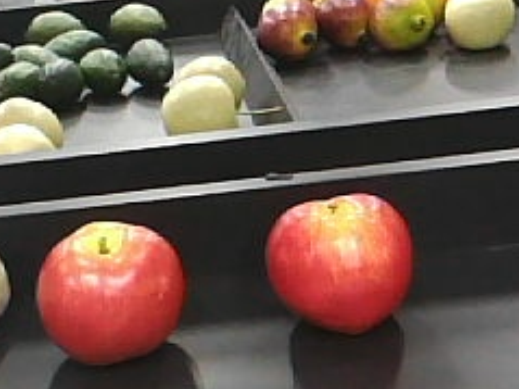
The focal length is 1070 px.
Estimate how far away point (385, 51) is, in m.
1.395
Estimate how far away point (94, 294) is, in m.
0.684
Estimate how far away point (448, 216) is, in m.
0.816
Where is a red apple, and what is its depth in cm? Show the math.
Position in the image: (114, 285)
Opposite edges: (38, 293), (185, 293)
Span in pixels = 185 − 38 = 147 px
Real span ≈ 9.7 cm
Depth = focal length × real span ÷ span in pixels = 1070 × 9.7 ÷ 147 = 70.6 cm
